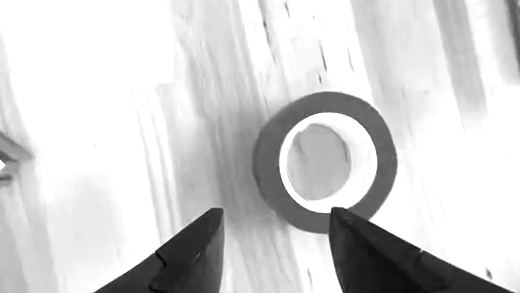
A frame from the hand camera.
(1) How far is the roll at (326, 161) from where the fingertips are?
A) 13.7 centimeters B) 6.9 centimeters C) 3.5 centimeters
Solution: B) 6.9 centimeters
